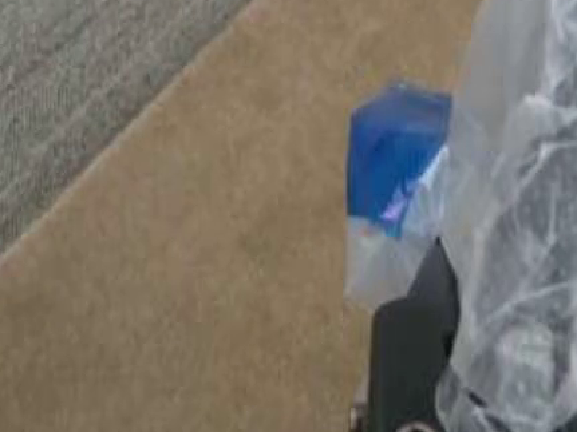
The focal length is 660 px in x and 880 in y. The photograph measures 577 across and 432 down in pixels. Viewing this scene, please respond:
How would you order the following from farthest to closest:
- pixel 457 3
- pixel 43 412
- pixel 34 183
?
pixel 457 3 > pixel 34 183 > pixel 43 412

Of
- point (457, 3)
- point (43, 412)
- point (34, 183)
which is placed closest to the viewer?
point (43, 412)

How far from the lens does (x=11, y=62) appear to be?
2.132 ft

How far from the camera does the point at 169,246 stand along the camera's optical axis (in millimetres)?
581

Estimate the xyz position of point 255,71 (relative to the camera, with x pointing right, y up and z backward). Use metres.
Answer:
(-0.030, 0.111, -0.703)

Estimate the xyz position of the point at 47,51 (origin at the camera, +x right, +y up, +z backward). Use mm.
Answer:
(-217, 112, -665)

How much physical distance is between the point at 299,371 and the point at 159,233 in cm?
15.0

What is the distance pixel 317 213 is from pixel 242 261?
0.086 metres

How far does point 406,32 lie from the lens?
2.576 ft

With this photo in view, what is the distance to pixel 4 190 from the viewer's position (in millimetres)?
583

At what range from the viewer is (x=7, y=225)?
1.858 feet

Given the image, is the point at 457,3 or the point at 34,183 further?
the point at 457,3

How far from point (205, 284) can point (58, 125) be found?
0.574ft

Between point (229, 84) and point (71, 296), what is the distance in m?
0.232

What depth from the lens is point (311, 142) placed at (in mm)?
671

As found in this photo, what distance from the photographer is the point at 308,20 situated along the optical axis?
758 millimetres

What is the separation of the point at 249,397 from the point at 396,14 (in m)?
0.432

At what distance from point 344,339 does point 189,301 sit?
0.432ft

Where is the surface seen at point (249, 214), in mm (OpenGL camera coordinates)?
(-31, 0, -613)

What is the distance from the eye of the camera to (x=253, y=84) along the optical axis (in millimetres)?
694

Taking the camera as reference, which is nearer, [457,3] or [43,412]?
[43,412]

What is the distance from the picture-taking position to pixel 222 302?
22.19 inches
